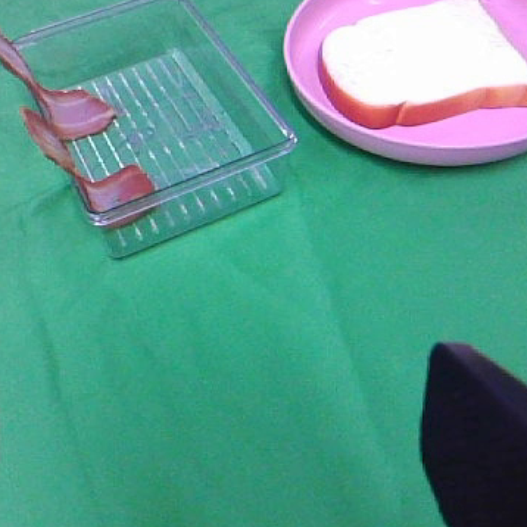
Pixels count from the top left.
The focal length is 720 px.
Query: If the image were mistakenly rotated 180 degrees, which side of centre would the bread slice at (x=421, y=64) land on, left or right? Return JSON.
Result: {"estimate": "left"}
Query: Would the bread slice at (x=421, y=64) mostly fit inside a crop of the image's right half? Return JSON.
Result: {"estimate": "yes"}
